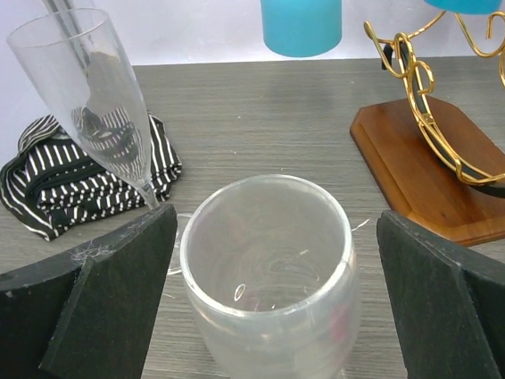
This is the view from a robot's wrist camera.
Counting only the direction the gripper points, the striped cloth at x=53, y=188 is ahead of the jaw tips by 15 cm.
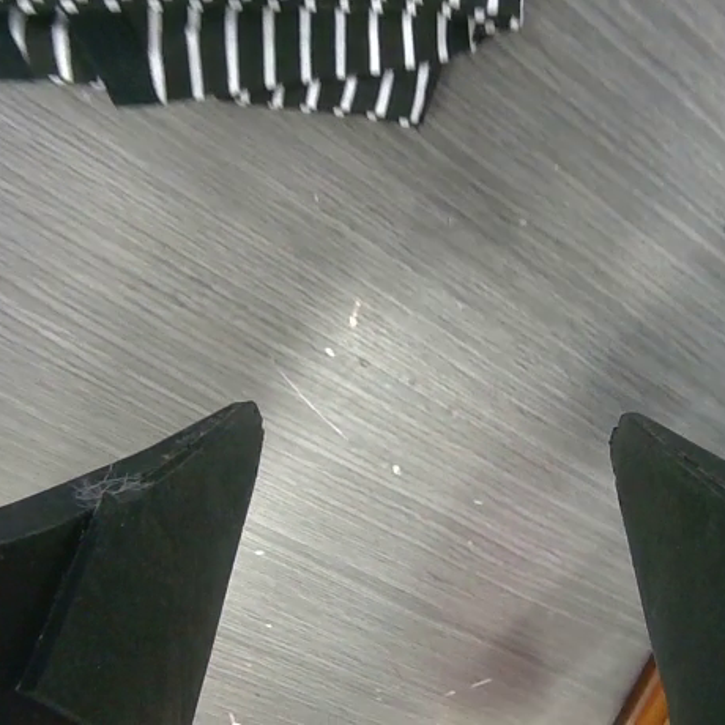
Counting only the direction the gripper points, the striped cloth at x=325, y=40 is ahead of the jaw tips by 8 cm.
